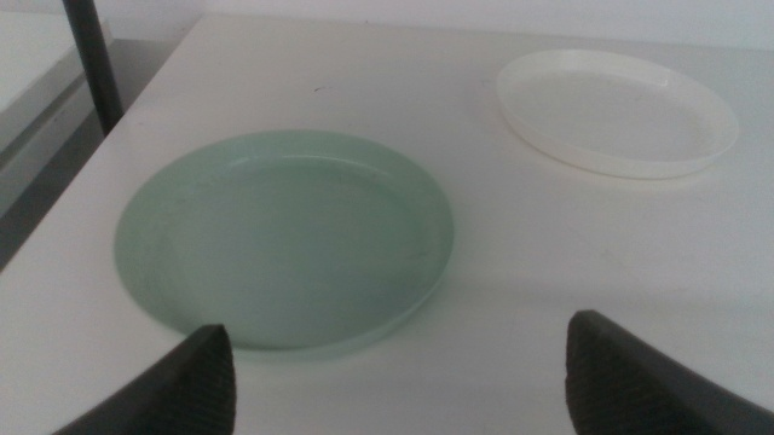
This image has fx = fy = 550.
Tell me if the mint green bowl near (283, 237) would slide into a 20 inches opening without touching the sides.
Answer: Yep
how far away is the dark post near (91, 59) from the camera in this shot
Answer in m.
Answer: ~0.382 meters
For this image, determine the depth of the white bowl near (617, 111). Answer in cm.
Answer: ~46.7 centimeters
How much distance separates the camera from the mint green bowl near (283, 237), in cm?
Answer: ~32.3 centimeters
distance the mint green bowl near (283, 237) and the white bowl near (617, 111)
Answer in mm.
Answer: ~310 millimeters
